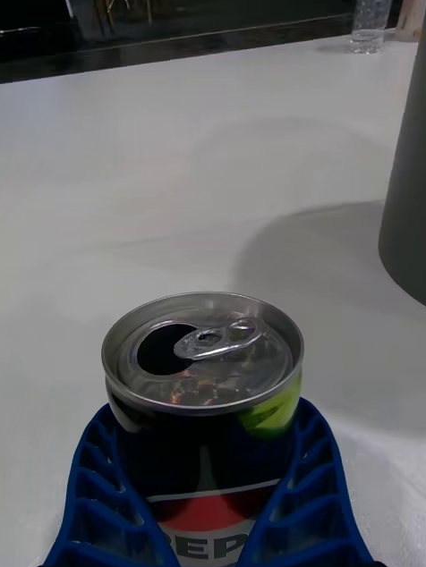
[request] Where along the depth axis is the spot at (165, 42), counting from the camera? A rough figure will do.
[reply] approx. 338 cm
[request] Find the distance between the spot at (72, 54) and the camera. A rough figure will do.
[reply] approx. 332 cm
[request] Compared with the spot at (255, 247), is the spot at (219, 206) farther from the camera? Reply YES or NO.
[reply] YES
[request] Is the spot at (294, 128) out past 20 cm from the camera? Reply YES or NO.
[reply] YES
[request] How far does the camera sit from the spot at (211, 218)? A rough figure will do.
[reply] approx. 35 cm
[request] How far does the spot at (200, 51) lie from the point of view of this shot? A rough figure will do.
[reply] approx. 314 cm
